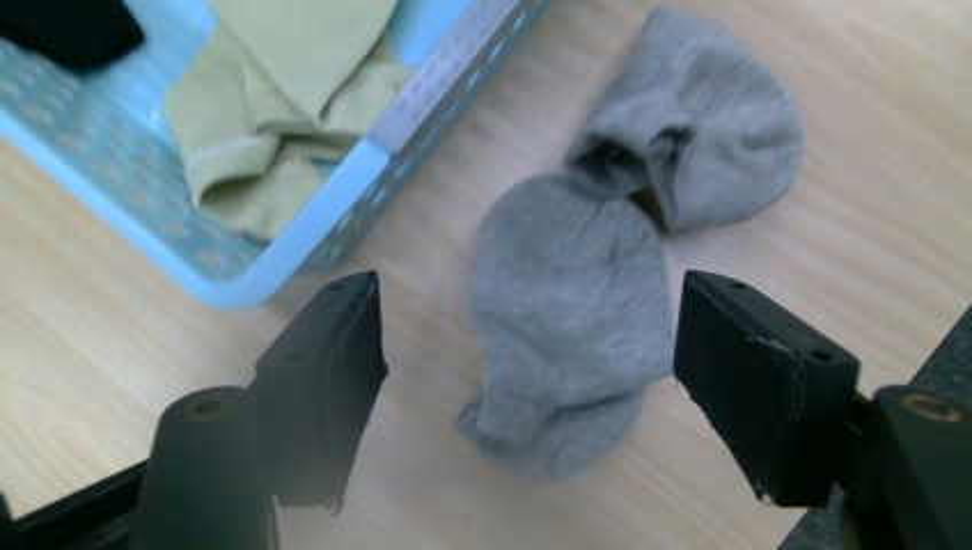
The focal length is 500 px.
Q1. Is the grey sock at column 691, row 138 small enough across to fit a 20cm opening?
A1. yes

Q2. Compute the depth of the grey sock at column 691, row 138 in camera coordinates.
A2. 19.8cm or so.

